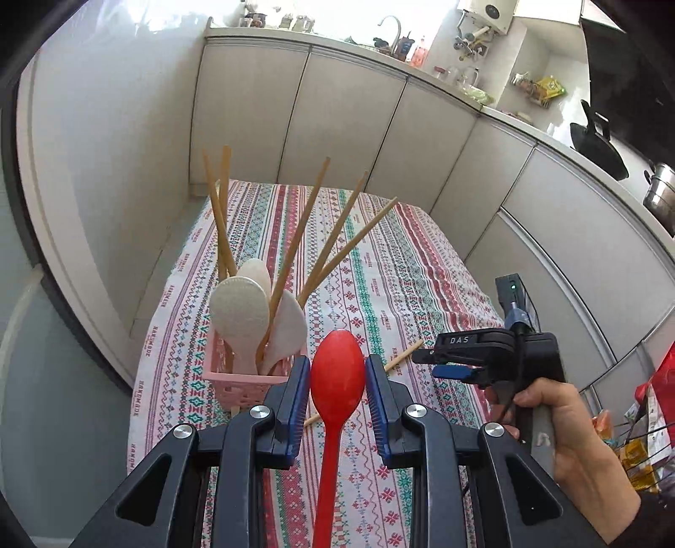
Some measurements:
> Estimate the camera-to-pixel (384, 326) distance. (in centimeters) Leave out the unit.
37.1
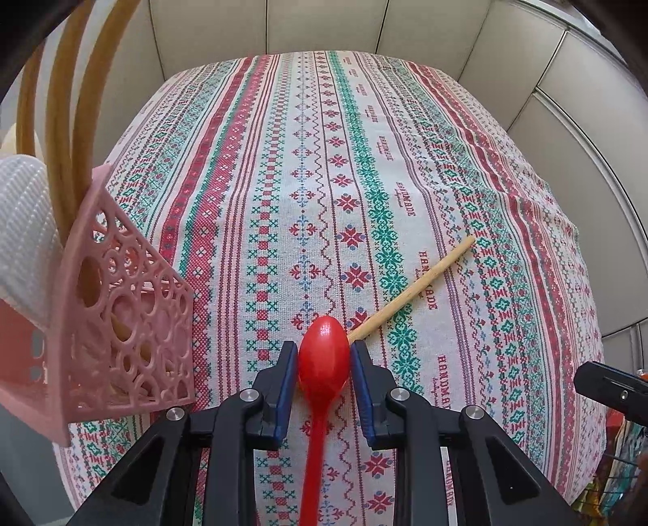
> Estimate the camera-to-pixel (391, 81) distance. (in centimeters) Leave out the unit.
28.7
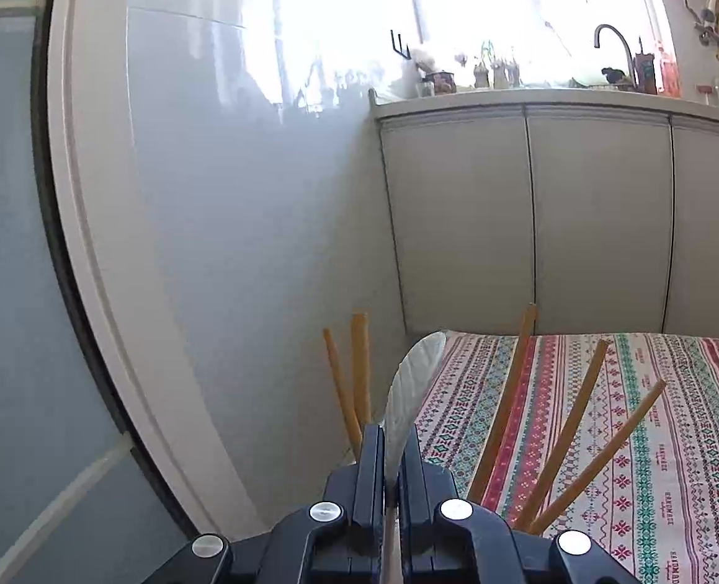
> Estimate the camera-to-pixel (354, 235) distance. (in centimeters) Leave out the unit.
89.1
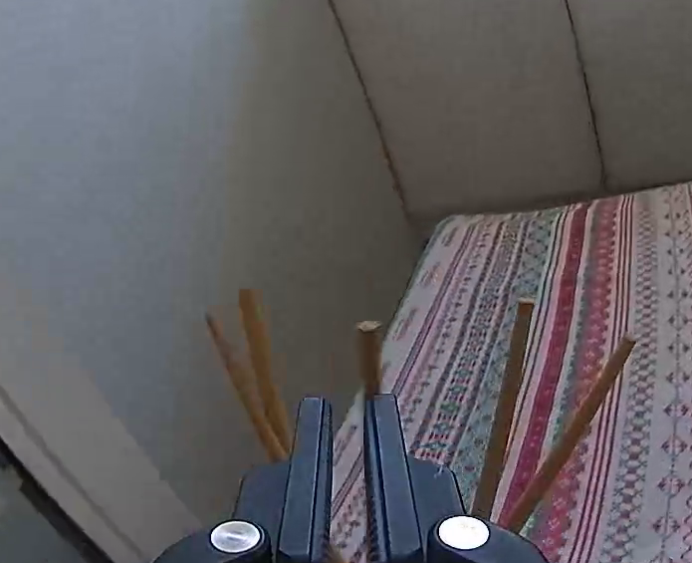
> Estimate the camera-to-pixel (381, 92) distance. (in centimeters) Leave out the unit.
109.9
